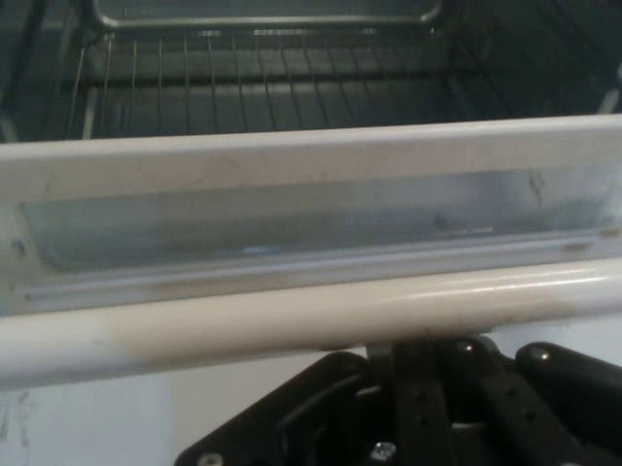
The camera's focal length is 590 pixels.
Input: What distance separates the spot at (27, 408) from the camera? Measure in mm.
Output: The spot at (27, 408) sits about 357 millimetres away.
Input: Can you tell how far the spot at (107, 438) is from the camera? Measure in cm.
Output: Its depth is about 34.9 centimetres.
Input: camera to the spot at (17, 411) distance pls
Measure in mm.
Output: 356 millimetres or so.
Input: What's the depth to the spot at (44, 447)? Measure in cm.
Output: 34.3 centimetres from the camera.
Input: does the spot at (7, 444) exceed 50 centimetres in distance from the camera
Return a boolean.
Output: false
